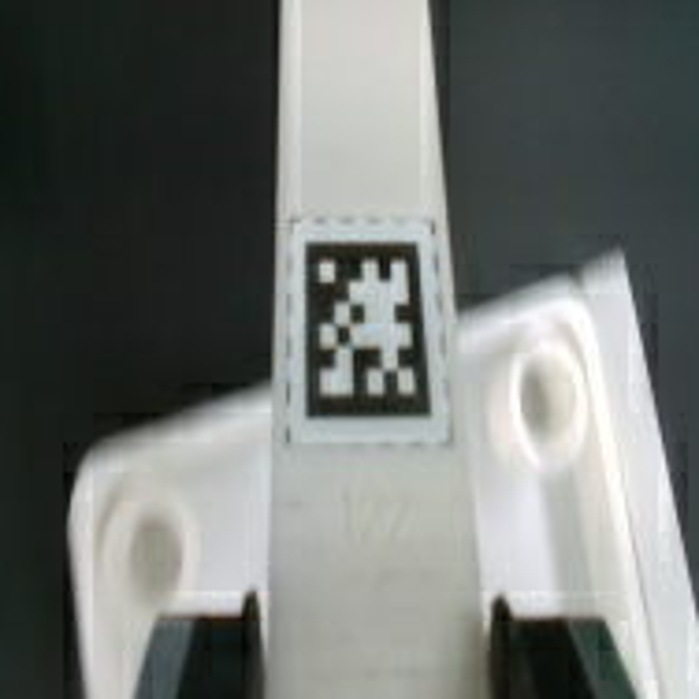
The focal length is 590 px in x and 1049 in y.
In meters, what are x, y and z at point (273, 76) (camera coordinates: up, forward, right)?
(0.071, 0.270, -0.035)

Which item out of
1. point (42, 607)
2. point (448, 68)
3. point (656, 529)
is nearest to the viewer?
point (42, 607)

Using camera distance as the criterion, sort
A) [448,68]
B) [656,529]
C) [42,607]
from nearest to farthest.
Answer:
[42,607], [656,529], [448,68]

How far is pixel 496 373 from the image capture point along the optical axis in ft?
0.860

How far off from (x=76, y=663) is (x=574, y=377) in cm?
21.4

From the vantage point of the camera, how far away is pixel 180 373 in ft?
0.816

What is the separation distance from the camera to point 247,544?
9.60 inches

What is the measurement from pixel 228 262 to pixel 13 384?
91 mm

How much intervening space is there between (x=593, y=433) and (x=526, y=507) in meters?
0.034

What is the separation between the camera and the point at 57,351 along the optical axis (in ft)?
0.791

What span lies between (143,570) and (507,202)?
0.619 feet

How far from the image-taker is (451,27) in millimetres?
289

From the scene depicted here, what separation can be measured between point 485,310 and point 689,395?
106 millimetres

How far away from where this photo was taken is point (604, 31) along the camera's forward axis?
0.305m

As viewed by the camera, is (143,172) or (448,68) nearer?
(143,172)

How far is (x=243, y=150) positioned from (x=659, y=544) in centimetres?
20.4

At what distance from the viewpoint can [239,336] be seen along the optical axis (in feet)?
0.836

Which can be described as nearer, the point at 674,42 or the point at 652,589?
the point at 652,589

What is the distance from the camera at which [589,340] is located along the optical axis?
256mm

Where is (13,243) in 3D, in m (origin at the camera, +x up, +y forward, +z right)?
(0.025, 0.242, -0.140)

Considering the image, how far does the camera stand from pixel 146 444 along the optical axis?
0.243 m

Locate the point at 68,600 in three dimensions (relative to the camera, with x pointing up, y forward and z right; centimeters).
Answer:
(-5.6, 23.2, -11.1)

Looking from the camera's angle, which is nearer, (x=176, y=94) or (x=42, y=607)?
(x=42, y=607)
